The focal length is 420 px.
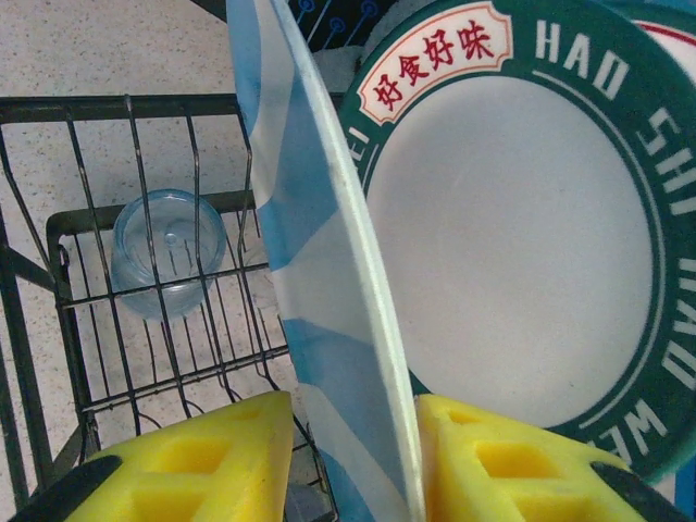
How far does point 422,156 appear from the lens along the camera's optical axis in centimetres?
19.9

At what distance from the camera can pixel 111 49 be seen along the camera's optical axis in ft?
1.39

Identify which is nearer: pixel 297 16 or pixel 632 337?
pixel 632 337

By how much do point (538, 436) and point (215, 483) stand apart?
52mm

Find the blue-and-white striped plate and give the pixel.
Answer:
(317, 273)

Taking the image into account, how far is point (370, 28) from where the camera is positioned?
42.8 centimetres

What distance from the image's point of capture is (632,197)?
0.12 meters

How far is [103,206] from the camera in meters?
0.39

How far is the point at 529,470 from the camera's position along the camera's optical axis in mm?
67

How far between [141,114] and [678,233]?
0.674ft

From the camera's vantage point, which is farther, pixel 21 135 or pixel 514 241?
pixel 21 135

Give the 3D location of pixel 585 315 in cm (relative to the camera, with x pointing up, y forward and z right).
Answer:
(-1.9, 14.2, 8.0)

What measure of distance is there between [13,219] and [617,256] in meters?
0.44

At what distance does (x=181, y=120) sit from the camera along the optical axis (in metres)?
0.44

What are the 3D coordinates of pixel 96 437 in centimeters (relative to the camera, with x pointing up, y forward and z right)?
(-14.3, 33.7, -20.3)

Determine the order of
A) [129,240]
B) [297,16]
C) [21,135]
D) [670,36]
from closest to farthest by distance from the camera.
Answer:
[670,36], [129,240], [21,135], [297,16]

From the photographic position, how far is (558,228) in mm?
148

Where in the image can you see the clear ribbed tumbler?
[169,250]

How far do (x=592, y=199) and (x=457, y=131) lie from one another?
0.07 m
